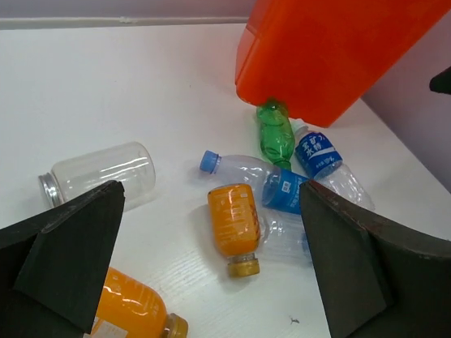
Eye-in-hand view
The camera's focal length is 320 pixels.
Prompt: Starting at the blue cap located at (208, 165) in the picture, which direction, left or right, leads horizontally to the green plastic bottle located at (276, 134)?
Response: right

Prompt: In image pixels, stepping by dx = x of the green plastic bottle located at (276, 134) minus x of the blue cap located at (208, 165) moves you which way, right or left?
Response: right

